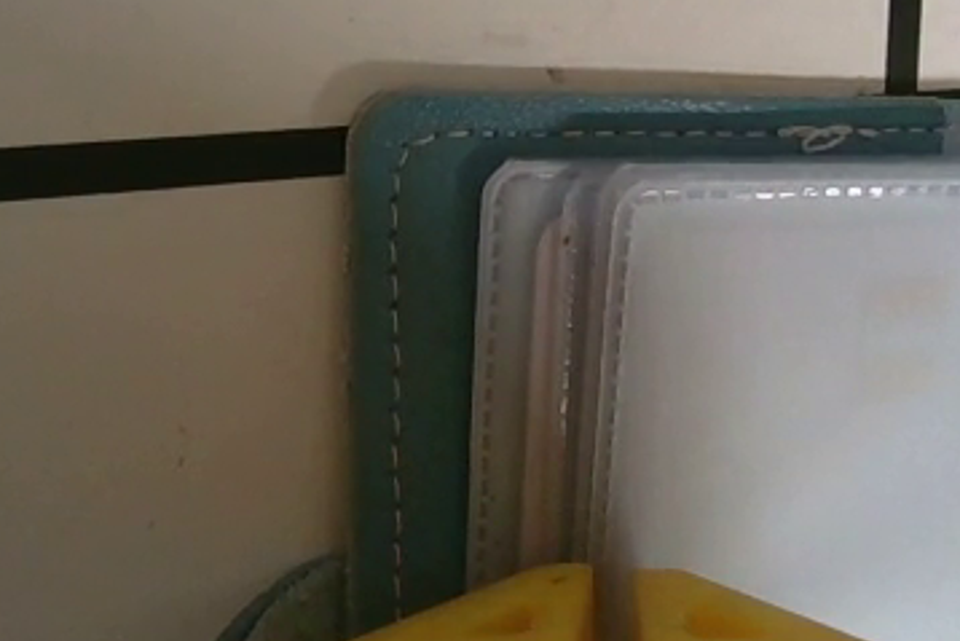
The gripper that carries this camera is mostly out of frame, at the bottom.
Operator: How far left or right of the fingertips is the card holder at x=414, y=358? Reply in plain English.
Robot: Looks like 1.7 cm left.
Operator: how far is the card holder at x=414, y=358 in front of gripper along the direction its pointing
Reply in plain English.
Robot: 0.6 cm forward.
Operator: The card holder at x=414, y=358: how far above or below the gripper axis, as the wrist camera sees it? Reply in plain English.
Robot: Move 2.3 cm up.
